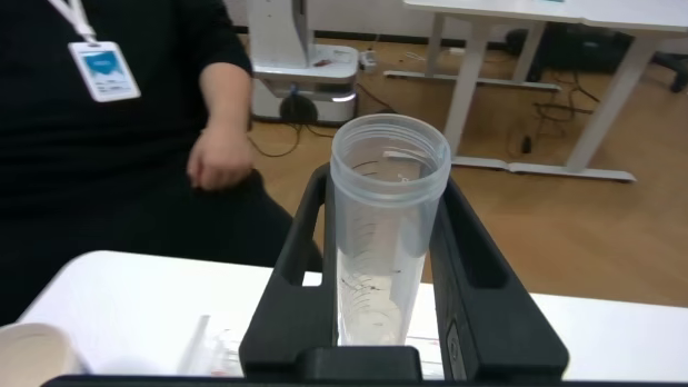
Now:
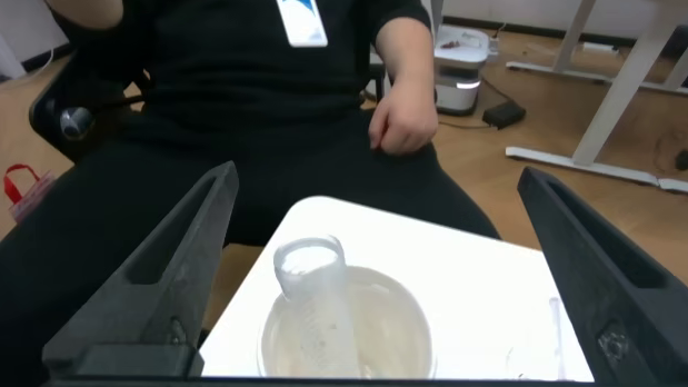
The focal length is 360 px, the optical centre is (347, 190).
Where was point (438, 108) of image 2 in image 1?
[319, 123]
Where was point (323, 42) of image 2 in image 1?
[135, 94]
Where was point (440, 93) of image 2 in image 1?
[320, 109]
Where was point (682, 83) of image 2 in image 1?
[526, 78]
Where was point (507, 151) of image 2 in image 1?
[384, 154]
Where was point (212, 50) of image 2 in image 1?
[10, 115]
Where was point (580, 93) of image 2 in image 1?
[448, 95]
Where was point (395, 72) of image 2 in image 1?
[209, 116]
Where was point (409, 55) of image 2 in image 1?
[219, 98]
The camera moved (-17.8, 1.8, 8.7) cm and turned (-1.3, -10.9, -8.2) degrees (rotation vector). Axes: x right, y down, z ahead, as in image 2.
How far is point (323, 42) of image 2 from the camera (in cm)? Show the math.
Match in image 1: (135, 94)
Lens distortion: small
Corrected for the turn = (135, 94) rotated by (1.3, 10.9, 8.2) degrees = (232, 71)
Parallax in x = 232 − 323 = -91 px
Pixels from centre = 232 − 347 = -115 px
Depth = (focal length × move right − pixels from centre × move ahead) ÷ parallax = (360 × (-17.8) − (-115) × 8.7) ÷ (-91) = (-6408 − (-1000.5)) ÷ (-91) = -5407.5 ÷ (-91) = 59.4 cm
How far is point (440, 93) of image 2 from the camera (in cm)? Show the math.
Match in image 1: (320, 109)
Lens distortion: small
Corrected for the turn = (320, 109) rotated by (1.3, 10.9, 8.2) degrees = (401, 102)
Parallax in x = 401 − 440 = -39 px
Pixels from centre = 401 − 347 = 54 px
Depth = (focal length × move right − pixels from centre × move ahead) ÷ parallax = (360 × (-17.8) − 54 × 8.7) ÷ (-39) = (-6408 − 469.8) ÷ (-39) = -6877.8 ÷ (-39) = 176.4 cm
